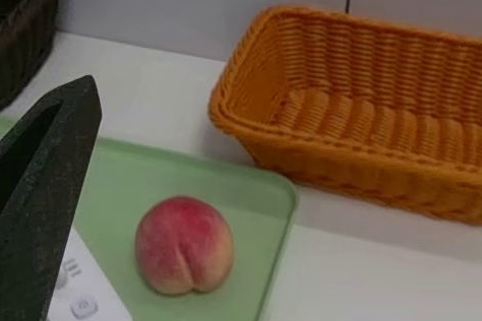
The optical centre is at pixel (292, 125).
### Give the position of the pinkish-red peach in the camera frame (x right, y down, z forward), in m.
(-0.074, 0.077, 0.457)

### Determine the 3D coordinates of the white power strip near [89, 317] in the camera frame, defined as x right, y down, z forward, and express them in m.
(-0.137, 0.131, 0.448)

